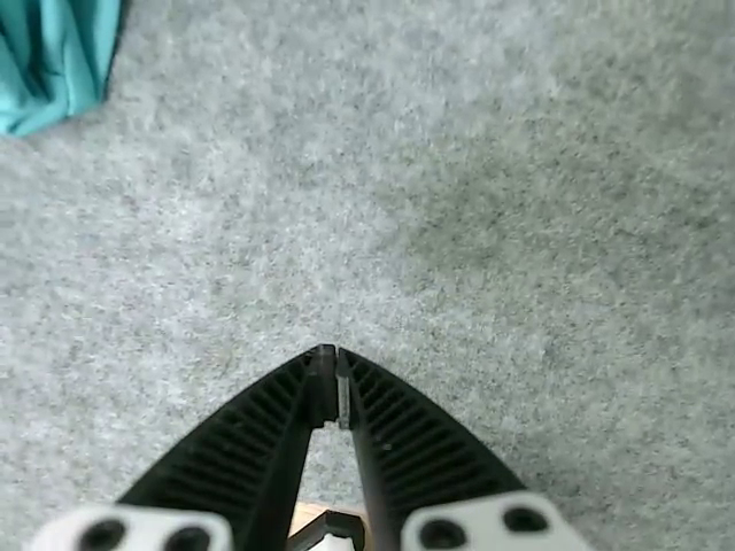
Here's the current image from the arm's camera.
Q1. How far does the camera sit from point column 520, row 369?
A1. about 16.7 cm

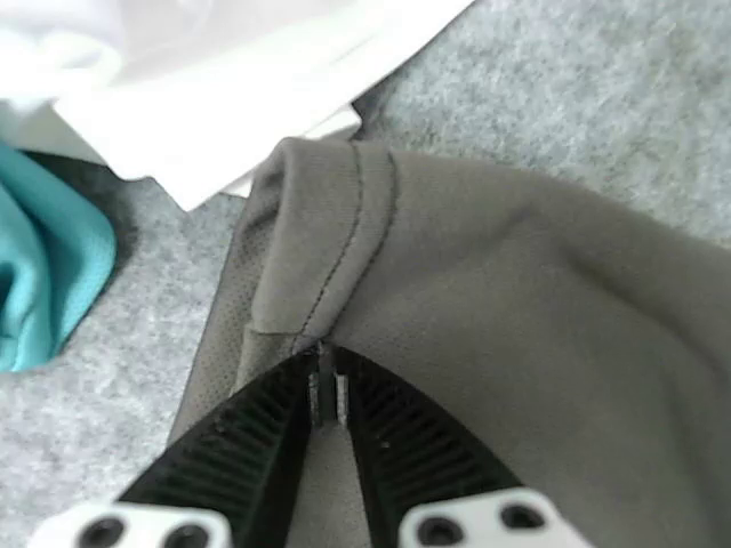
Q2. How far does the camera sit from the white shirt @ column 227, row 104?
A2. about 9.2 cm

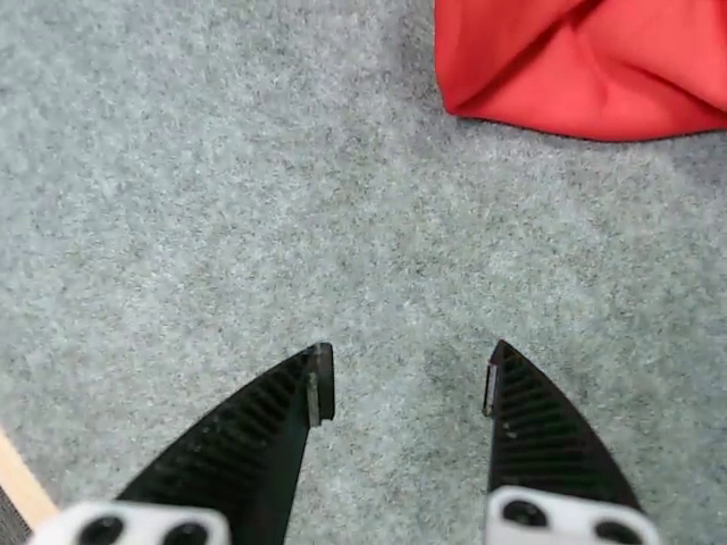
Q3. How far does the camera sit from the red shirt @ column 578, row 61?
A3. about 17.2 cm

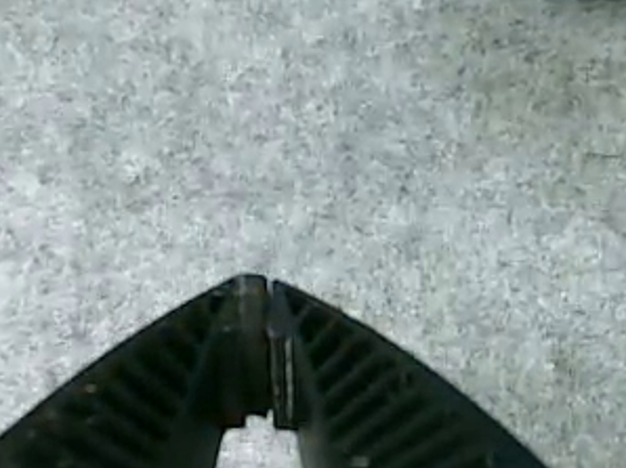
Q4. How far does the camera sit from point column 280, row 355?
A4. about 12.1 cm

